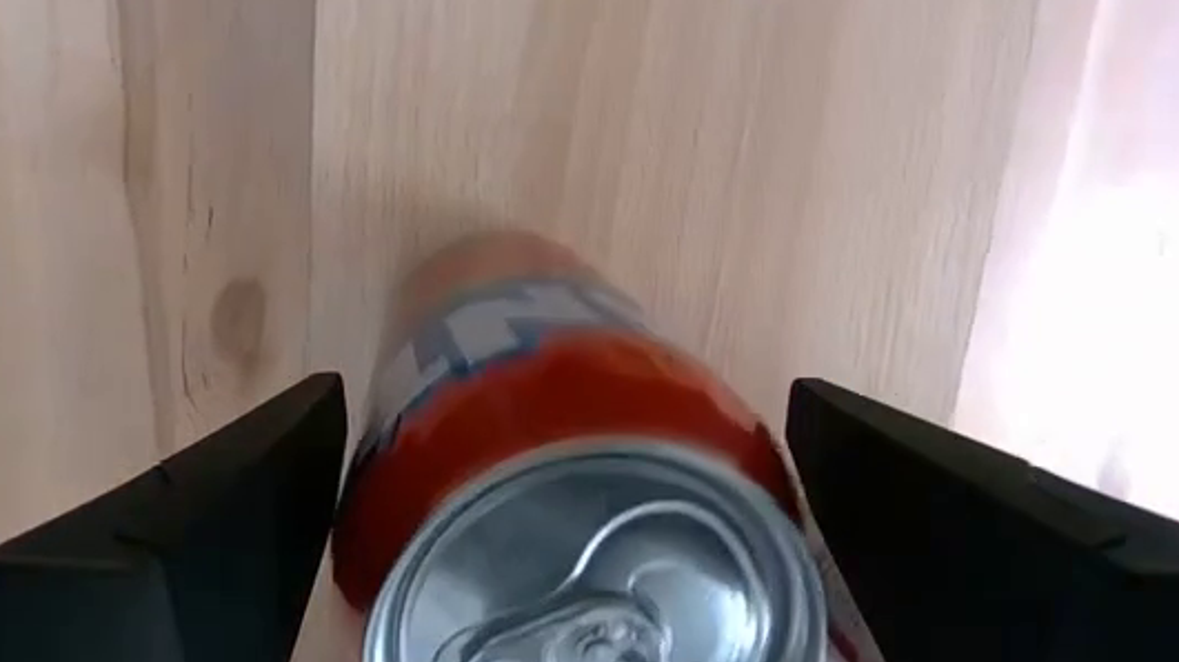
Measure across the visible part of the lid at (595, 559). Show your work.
Actual size ~ 4.9 cm
Edge pixels: (398, 559), (809, 559)
Size in pixels = 809 - 398 = 411 px
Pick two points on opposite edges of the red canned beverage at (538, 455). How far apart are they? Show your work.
Actual size ~ 5.6 cm
Edge pixels: (356, 455), (780, 455)
Size in pixels = 780 - 356 = 424 px
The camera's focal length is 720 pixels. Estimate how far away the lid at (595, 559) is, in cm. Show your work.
Distance = focal length * actual size / size in pixels = 720 * 4.9 / 411 = 8.6 cm
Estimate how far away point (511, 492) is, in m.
0.083
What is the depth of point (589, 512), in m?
0.084
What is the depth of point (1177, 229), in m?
0.268
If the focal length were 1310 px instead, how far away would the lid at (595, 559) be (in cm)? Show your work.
Distance = focal length * actual size / size in pixels = 1310 * 4.9 / 411 = 15.6 cm
